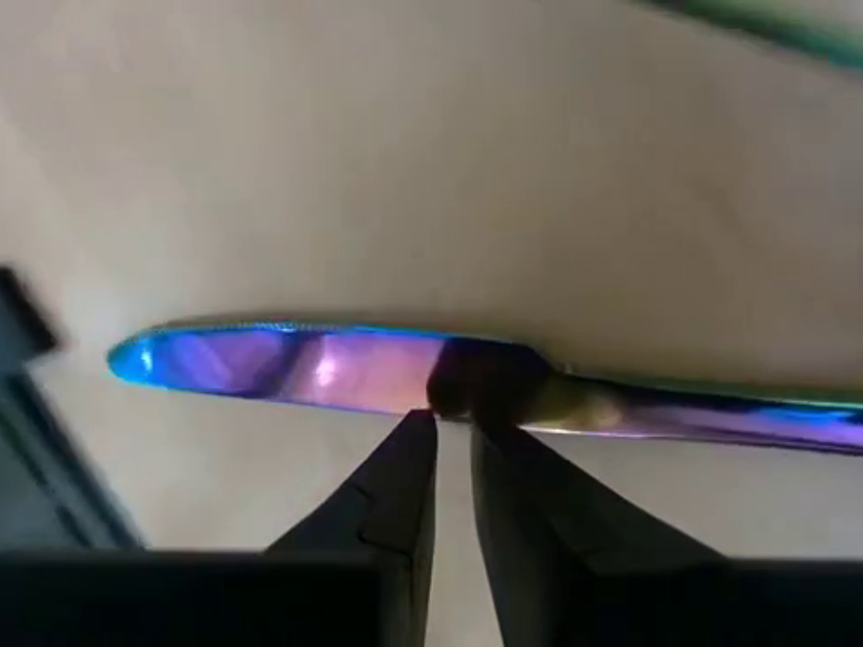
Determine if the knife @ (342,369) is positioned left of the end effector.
Yep
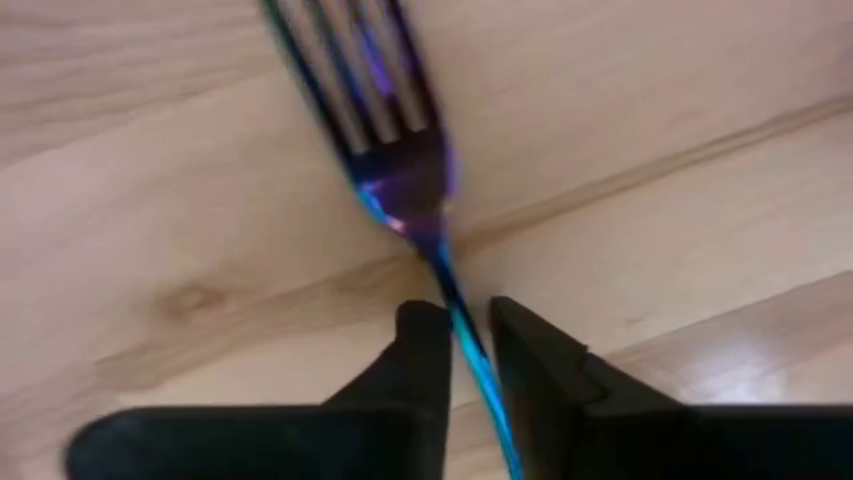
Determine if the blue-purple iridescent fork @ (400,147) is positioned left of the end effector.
Yep
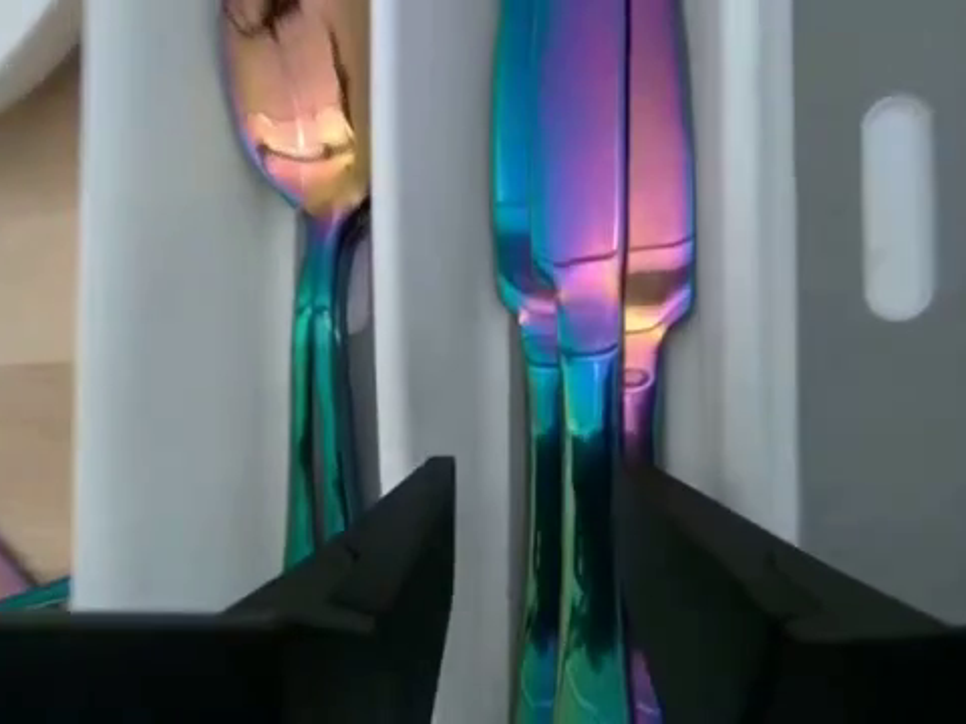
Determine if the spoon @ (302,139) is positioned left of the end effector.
Yep
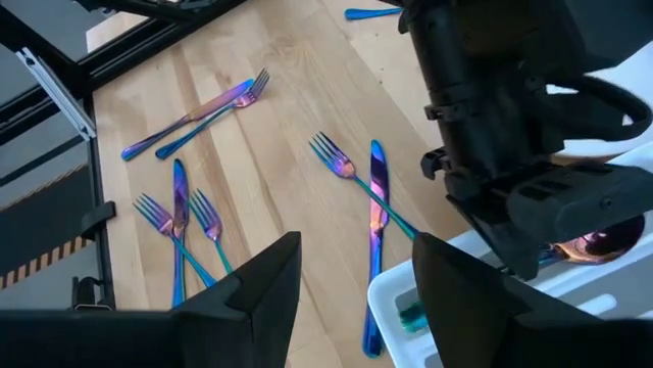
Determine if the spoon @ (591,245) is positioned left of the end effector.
Nope
